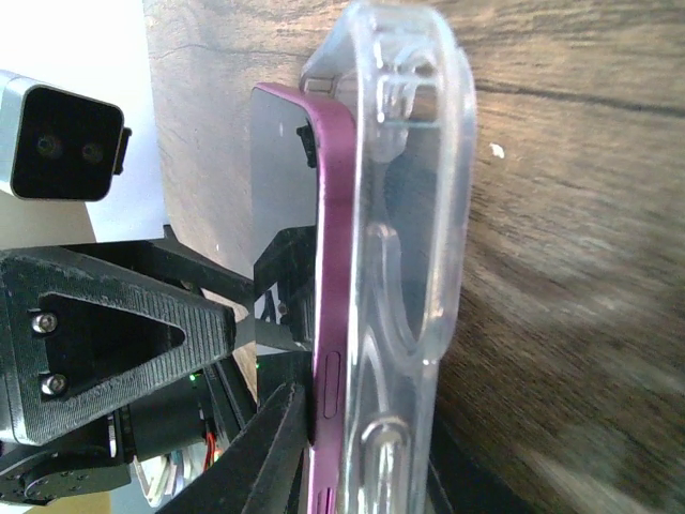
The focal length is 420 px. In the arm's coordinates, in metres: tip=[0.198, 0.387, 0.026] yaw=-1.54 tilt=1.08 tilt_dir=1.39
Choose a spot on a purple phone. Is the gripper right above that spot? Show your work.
Purple phone: at (303, 133)
Spot straight below the gripper: (400, 391)
Error right in the image: about -0.003 m
Error up in the image: about 0.060 m
Image right, in the arm's axes = (cos(yaw), sin(yaw)) = (cos(-1.54), sin(-1.54)) = (0.031, -1.000)
Image up, in the arm's axes = (-sin(yaw), cos(yaw)) = (1.000, 0.031)
Move = error right * image right + error up * image up = -0.003 * (0.031, -1.000) + 0.060 * (1.000, 0.031) = (0.060, 0.005) m
Goal = tip + move = (0.198, 0.387) + (0.060, 0.005) = (0.258, 0.392) m
Length of the move = sqrt(0.060^2 + 0.005^2) = 0.060 m
Lined up (within 0.02 m)? 0.060 >= 0.02, so no
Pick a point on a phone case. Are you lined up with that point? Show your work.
Phone case: at (391, 61)
Spot straight below the gripper: (400, 391)
Error right in the image: about 0.012 m (measured parallel to the ground, though from here the point appears left of the landing spot)
Error up in the image: about 0.071 m
Image right, in the arm's axes = (cos(yaw), sin(yaw)) = (cos(-1.54), sin(-1.54)) = (0.031, -1.000)
Image up, in the arm's axes = (-sin(yaw), cos(yaw)) = (1.000, 0.031)
Move = error right * image right + error up * image up = 0.012 * (0.031, -1.000) + 0.071 * (1.000, 0.031) = (0.071, -0.010) m
Goal = tip + move = (0.198, 0.387) + (0.071, -0.010) = (0.269, 0.377) m
Length of the move = sqrt(0.071^2 + (-0.010)^2) = 0.072 m
Lined up (within 0.02 m)? 0.072 >= 0.02, so no
